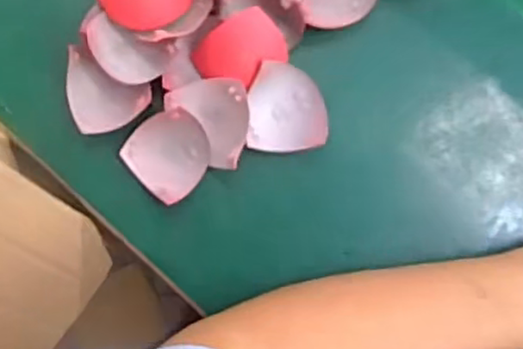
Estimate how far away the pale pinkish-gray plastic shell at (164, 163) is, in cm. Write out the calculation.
Endpoints: (142, 122), (198, 185)
Physical size ≈ 5.7 cm
Apparent size = √((198 - 142)² + (185 - 122)²) = 84 px
Focal length ≈ 660 px
Distance = focal length · physical size / apparent size = 660 · 5.7 / 84 = 44.8 cm
